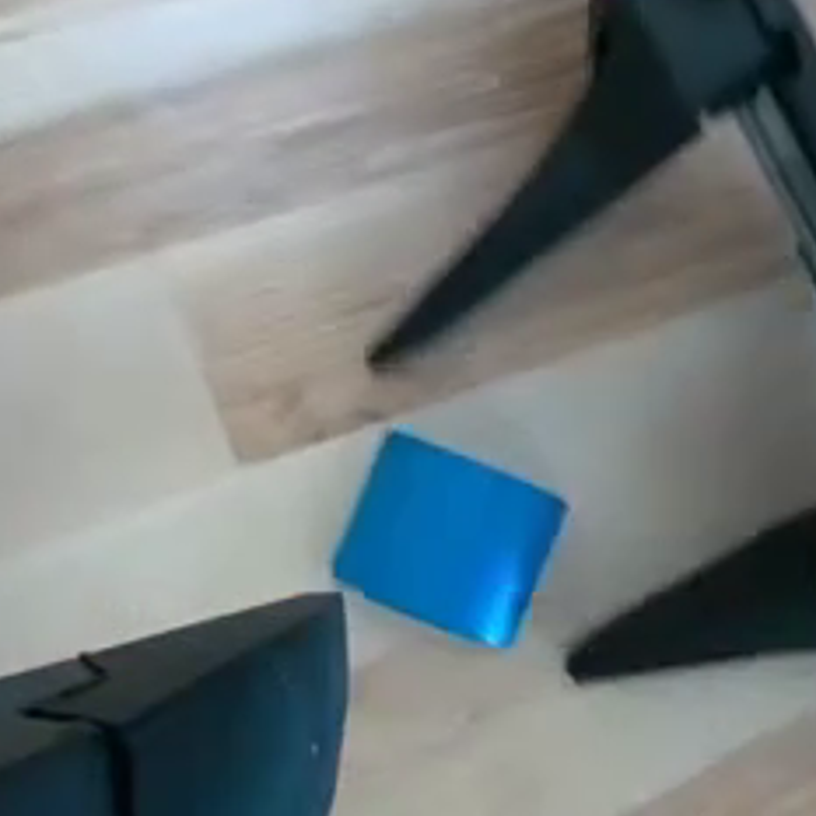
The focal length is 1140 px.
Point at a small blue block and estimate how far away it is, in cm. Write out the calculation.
Location: (450, 537)
Opposite edges: (354, 500), (538, 579)
Apparent size = sqrt((538 - 354)**2 + (579 - 500)**2) = 200 px
True size ~ 3.8 cm
Depth = focal length * true size / apparent size = 1140 * 3.8 / 200 = 21.7 cm
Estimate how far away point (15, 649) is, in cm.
20.9
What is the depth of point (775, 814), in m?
0.244
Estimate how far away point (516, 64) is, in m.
0.225
